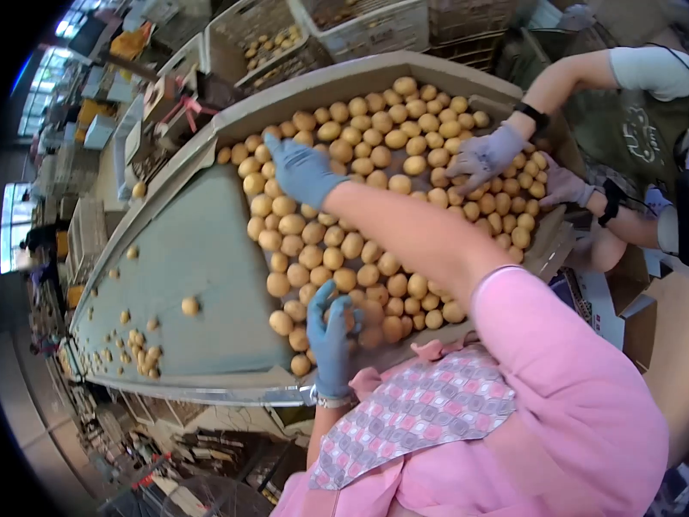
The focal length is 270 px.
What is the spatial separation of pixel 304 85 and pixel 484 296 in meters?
0.456

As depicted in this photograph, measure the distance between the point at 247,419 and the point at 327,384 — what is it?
2098 millimetres

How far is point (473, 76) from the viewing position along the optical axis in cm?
38.2

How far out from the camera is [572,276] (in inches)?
33.78

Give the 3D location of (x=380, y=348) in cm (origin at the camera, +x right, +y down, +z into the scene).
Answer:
(6.5, 17.2, 48.0)

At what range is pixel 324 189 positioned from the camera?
1.198ft

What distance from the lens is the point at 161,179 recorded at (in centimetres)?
50.6

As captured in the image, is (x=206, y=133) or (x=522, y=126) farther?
(x=206, y=133)

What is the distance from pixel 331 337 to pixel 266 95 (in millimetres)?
444

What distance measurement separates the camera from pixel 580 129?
455 mm

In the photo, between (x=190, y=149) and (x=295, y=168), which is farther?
(x=190, y=149)

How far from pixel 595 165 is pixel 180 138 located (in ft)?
3.579

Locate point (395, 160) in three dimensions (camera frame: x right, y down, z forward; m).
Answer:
(0.102, -0.204, 0.519)

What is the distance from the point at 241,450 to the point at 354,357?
6.480ft

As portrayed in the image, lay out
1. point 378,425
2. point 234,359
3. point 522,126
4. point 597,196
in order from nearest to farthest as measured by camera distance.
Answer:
point 378,425 < point 522,126 < point 597,196 < point 234,359

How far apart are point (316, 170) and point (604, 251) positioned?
0.671m

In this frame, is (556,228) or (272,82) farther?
(272,82)

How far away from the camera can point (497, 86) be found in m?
0.379

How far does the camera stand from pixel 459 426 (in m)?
0.176

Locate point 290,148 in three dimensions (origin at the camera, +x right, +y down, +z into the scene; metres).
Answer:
(-0.096, -0.184, 0.414)

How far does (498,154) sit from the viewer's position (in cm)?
37.7

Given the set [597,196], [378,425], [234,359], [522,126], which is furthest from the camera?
[234,359]

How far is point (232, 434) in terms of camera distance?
1.867 metres
